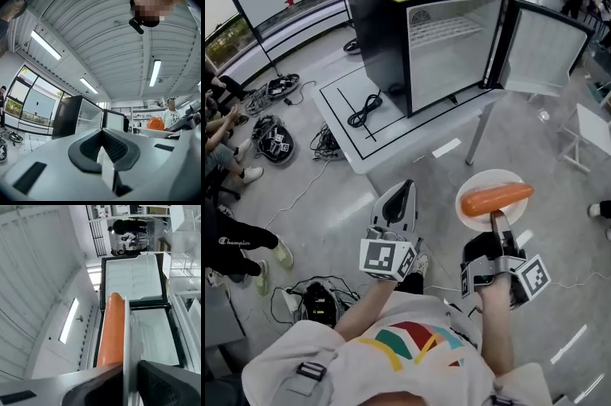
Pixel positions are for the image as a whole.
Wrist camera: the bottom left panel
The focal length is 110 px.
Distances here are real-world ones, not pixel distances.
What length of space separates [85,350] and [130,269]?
3.428m

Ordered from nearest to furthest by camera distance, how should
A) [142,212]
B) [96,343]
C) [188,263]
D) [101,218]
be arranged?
[188,263]
[142,212]
[101,218]
[96,343]

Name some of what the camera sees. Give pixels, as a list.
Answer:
- carrot (111, 334)
- plate (127, 342)

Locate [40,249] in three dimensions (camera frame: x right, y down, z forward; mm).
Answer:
(-1367, -1200, 2275)

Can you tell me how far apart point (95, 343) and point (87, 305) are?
1.456m

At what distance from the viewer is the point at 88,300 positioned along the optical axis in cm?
448.3

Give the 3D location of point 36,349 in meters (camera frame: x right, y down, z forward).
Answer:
(-1.152, 0.745, 1.856)

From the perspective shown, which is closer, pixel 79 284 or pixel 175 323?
pixel 175 323

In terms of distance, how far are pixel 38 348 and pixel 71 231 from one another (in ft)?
10.484

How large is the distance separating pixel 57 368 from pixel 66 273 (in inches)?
97.21

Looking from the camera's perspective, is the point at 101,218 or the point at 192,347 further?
the point at 101,218

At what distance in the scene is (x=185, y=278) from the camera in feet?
5.145

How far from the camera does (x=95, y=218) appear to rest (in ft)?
7.759

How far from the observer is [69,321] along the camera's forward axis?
8.302 ft

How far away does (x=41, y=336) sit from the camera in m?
2.048

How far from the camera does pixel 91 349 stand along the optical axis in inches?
144.71

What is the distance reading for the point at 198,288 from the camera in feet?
3.940

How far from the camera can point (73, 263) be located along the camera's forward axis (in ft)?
11.903
